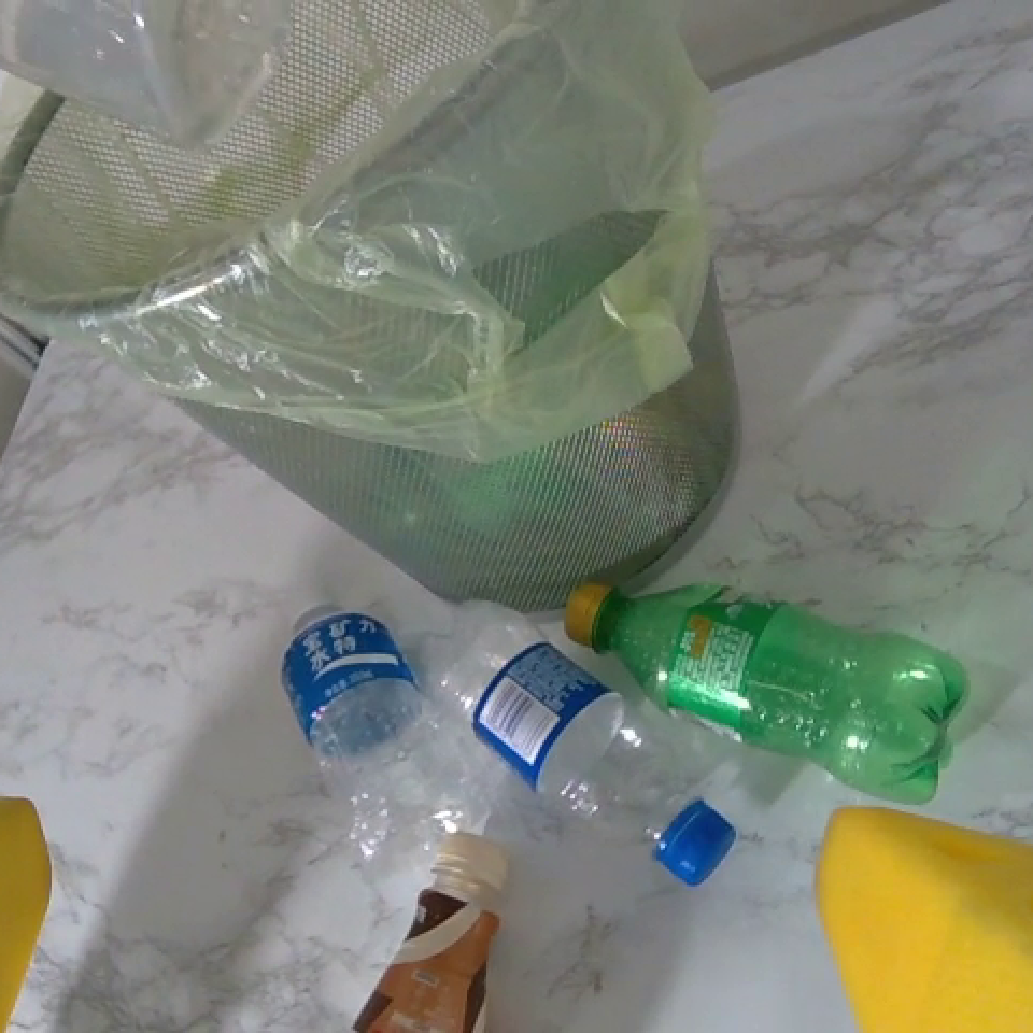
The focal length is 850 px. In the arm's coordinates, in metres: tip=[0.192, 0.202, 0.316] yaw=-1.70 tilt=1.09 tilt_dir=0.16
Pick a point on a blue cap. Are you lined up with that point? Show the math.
Blue cap: at (694, 844)
Where the gripper would land if it went straight down: (826, 1018)
Gap right in the picture ≈ -0.030 m
Gap up in the picture ≈ 0.058 m
Picture right, in the arm's axes = (cos(yaw), sin(yaw)) = (cos(-1.70), sin(-1.70)) = (-0.129, -0.992)
Picture up, in the arm's axes = (-sin(yaw), cos(yaw)) = (0.992, -0.129)
Move = gap right × picture right + gap up × picture up = -0.030 × (-0.129, -0.992) + 0.058 × (0.992, -0.129) = (0.061, 0.022) m
Target = tip + move = (0.192, 0.202) + (0.061, 0.022) = (0.253, 0.224) m
Distance to move = √(0.061² + 0.022²) = 0.065 m
Lined up (within 0.02 m)? 0.065 ≥ 0.02, so no
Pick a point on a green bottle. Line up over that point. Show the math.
Green bottle: at (861, 704)
Where the gripper would land if it went straight down: (826, 1018)
Gap right in the picture ≈ 0.042 m
Gap up in the picture ≈ 0.096 m
Picture right, in the arm's axes = (cos(yaw), sin(yaw)) = (cos(-1.70), sin(-1.70)) = (-0.129, -0.992)
Picture up, in the arm's axes = (-sin(yaw), cos(yaw)) = (0.992, -0.129)
Move = gap right × picture right + gap up × picture up = 0.042 × (-0.129, -0.992) + 0.096 × (0.992, -0.129) = (0.090, -0.054) m
Target = tip + move = (0.192, 0.202) + (0.090, -0.054) = (0.282, 0.148) m
Distance to move = √(0.090² + (-0.054)²) = 0.105 m
Lined up already (within 0.02 m)? 0.105 ≥ 0.02, so no
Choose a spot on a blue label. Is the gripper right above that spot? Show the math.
Blue label: at (541, 689)
Where the gripper would land if it went straight down: (826, 1018)
Gap right in the picture ≈ -0.080 m
Gap up in the picture ≈ 0.124 m
Picture right, in the arm's axes = (cos(yaw), sin(yaw)) = (cos(-1.70), sin(-1.70)) = (-0.129, -0.992)
Picture up, in the arm's axes = (-sin(yaw), cos(yaw)) = (0.992, -0.129)
Move = gap right × picture right + gap up × picture up = -0.080 × (-0.129, -0.992) + 0.124 × (0.992, -0.129) = (0.133, 0.063) m
Target = tip + move = (0.192, 0.202) + (0.133, 0.063) = (0.325, 0.265) m
Distance to move = √(0.133² + 0.063²) = 0.147 m
Lined up (within 0.02 m)? 0.147 ≥ 0.02, so no
